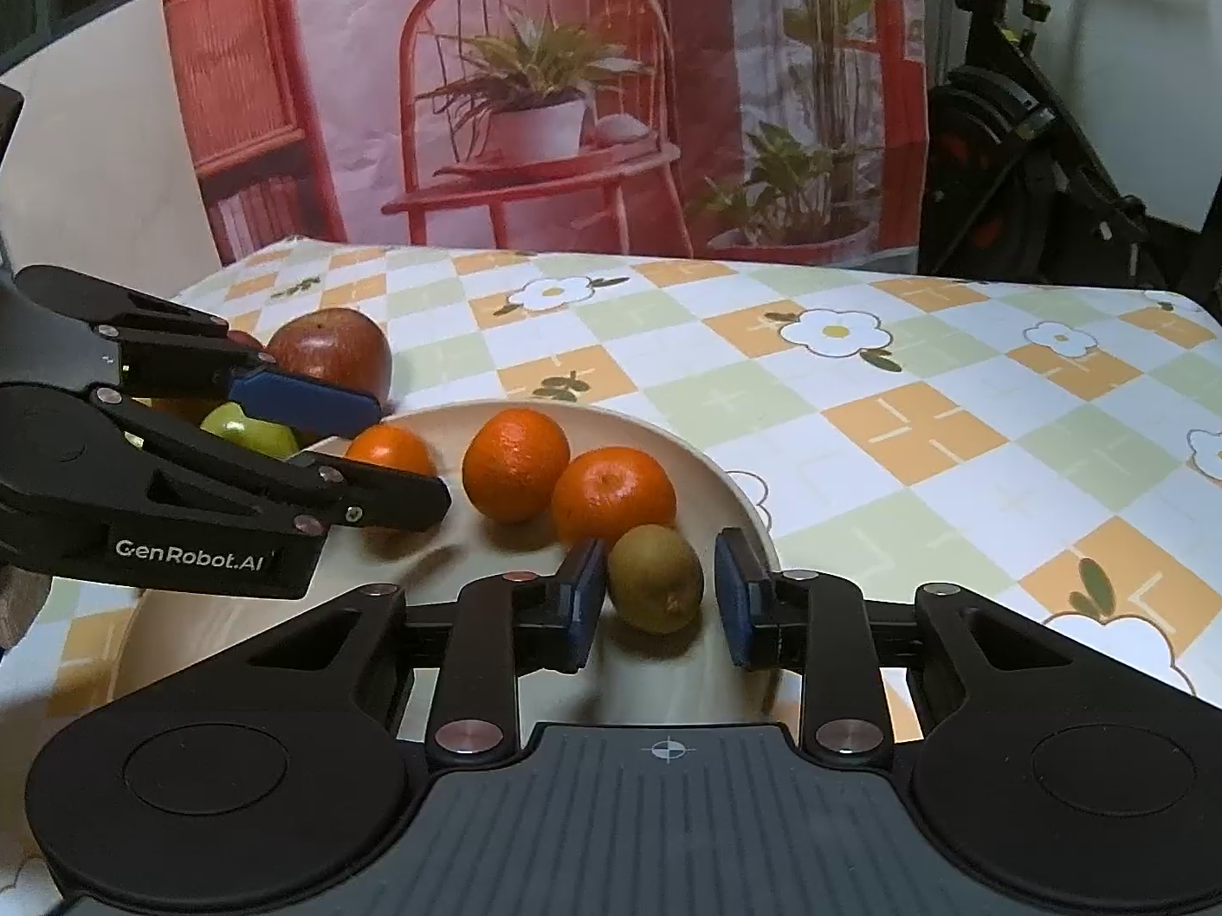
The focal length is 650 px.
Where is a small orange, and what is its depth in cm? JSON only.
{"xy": [519, 453], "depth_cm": 19.5}
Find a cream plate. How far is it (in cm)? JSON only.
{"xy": [639, 679], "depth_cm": 15.1}
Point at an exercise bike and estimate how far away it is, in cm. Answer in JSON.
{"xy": [1024, 203], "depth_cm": 101.5}
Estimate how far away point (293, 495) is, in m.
0.137
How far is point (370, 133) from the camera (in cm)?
80.5
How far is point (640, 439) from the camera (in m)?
0.211
